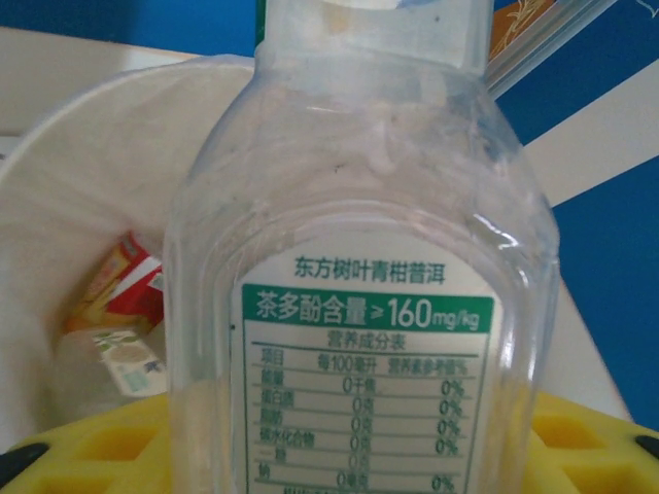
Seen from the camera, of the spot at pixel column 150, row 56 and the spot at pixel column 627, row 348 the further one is the spot at pixel column 627, row 348.
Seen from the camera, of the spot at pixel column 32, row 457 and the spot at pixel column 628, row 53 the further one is the spot at pixel column 628, row 53.
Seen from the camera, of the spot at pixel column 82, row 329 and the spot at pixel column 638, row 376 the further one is the spot at pixel column 638, row 376.
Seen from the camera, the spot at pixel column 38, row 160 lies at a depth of 15 cm.
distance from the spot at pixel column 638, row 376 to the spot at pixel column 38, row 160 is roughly 73 cm
